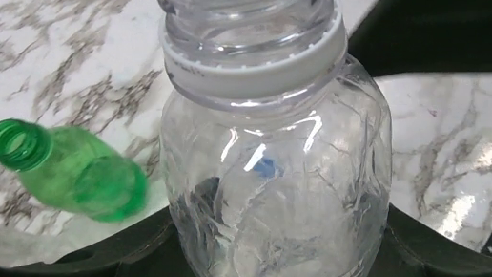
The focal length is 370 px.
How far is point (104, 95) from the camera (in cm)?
40.4
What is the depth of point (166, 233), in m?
0.090
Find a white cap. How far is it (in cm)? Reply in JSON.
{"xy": [268, 79], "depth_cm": 7.6}
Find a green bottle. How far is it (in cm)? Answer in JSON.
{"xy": [69, 170], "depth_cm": 25.0}
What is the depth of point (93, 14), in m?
0.442
